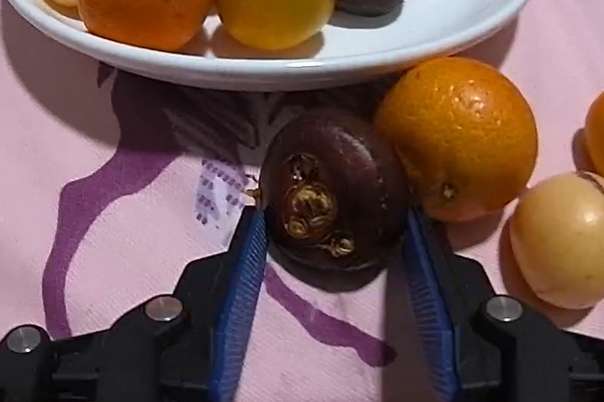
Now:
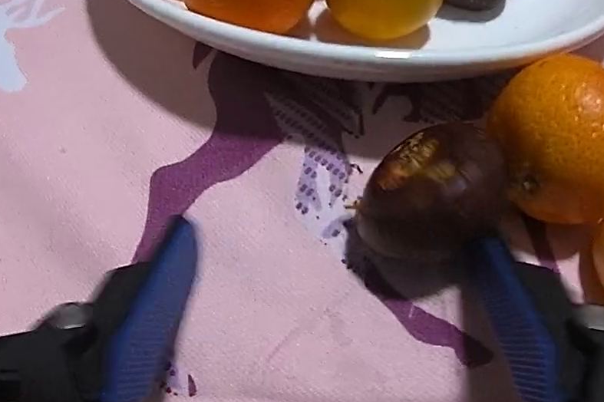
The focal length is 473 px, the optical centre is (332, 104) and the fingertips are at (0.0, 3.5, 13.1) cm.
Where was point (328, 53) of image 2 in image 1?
[218, 67]
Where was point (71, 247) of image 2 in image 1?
out of view
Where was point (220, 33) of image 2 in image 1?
[115, 53]
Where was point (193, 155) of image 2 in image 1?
[98, 171]
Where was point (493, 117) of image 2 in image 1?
[380, 121]
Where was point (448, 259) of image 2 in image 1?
[347, 262]
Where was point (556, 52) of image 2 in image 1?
[446, 52]
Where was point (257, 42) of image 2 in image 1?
[150, 60]
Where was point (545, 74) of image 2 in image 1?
[431, 76]
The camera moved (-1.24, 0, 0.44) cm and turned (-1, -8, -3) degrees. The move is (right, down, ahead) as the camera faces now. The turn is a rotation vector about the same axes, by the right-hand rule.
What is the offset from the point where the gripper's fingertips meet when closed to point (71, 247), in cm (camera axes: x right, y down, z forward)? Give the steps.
In image 1: out of view, so can't triangulate
Depth by eye ~ 11.6 cm
Right of the camera ~ -7.4 cm
Down from the camera ~ 4.1 cm
From the fingertips = (right, down, depth) - fingertips = (-7.4, 4.1, 11.6) - (0.0, 3.5, 13.1) = (-7.4, 0.6, -1.5) cm
Is that point where the fingertips would close? no
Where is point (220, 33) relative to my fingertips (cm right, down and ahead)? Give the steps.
In image 1: (115, 53)
Lens distortion: too large to triangulate
Depth by eye ~ 12.2 cm
Right of the camera = (x - centre x) * depth / focal length = (220 - 332) * 12.2 / 473 = -2.9 cm
Down from the camera = (y - centre y) * depth / focal length = (33 - 104) * 12.2 / 473 = -1.8 cm
From the fingertips = (right, down, depth) - fingertips = (-2.9, -1.8, 12.2) - (0.0, 3.5, 13.1) = (-2.9, -5.3, -0.9) cm
Is that point where the fingertips would close? no
